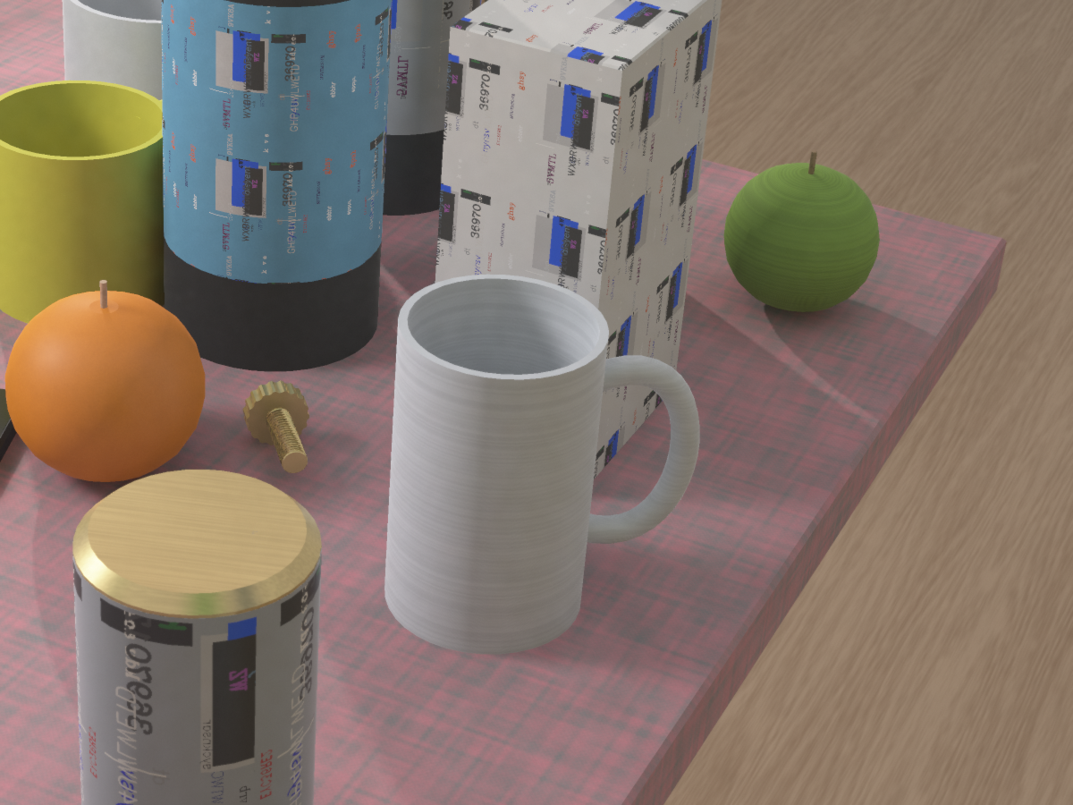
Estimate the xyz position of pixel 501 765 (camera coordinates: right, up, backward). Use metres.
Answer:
(-0.011, -0.115, -0.737)

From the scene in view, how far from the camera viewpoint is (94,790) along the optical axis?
644 mm

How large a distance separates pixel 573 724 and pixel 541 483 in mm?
79

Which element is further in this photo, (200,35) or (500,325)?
(200,35)

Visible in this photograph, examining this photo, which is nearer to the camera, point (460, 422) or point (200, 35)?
point (460, 422)

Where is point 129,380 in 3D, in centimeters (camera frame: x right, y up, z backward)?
(-14.3, 0.8, -81.7)

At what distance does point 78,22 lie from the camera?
1043 mm

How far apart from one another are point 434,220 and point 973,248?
248mm

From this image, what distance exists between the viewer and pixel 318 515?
847 mm

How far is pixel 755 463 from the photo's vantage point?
89.9 centimetres

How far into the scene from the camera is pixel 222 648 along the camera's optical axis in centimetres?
60.5

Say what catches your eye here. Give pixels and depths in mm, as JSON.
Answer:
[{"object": "bolt", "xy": [279, 421], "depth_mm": 870}, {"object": "mug", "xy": [80, 198], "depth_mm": 916}]

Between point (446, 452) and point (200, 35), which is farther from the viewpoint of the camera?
point (200, 35)

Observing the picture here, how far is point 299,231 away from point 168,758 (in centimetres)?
32.1

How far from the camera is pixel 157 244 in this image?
95.1 cm

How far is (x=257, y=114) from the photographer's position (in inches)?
34.33

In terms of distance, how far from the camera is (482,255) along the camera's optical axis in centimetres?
83.9

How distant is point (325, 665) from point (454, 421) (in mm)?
98
